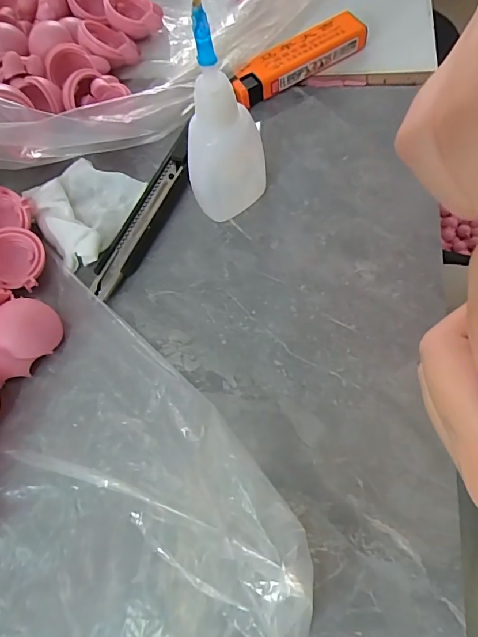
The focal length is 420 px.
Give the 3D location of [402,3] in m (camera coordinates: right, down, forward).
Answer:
(0.098, -0.190, 0.254)

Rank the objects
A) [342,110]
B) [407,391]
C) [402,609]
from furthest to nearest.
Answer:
[342,110], [407,391], [402,609]

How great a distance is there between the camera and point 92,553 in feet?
0.51

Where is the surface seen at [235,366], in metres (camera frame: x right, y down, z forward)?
(-0.001, 0.021, 0.180)

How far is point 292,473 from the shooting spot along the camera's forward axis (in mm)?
162

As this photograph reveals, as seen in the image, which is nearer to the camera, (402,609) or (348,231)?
(402,609)

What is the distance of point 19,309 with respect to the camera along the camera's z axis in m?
0.19

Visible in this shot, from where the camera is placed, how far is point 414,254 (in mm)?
192

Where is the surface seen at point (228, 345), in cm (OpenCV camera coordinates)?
(-0.4, 1.2, 18.4)

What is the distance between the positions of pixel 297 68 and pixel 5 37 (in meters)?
0.17

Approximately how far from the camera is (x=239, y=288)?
195mm

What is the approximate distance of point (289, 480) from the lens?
0.528 feet

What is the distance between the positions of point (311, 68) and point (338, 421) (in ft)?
0.62

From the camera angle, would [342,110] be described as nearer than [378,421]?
No

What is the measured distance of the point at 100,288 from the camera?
195 millimetres

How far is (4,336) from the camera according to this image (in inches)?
6.99

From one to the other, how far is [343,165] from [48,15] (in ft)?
0.66

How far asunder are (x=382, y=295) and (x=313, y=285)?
3.0 cm

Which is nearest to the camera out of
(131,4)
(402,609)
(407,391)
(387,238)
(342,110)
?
(402,609)

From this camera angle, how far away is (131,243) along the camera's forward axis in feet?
0.66

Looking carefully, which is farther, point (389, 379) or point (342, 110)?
point (342, 110)

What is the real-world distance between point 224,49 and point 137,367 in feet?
0.59

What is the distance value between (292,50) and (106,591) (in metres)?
0.27
